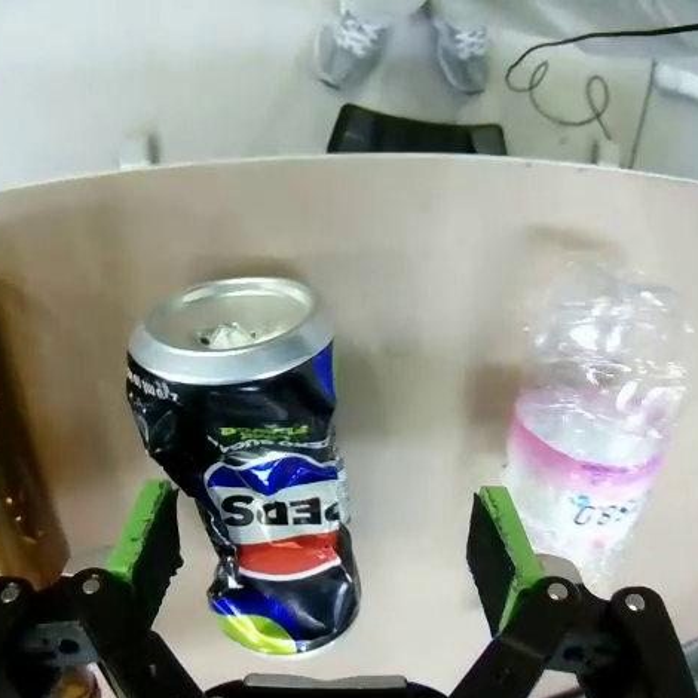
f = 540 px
The real width of the dark can is roughly 5 cm.
The distance from the camera to the dark can is 13 cm.
The camera depth at the plastic bottle is 13 cm.
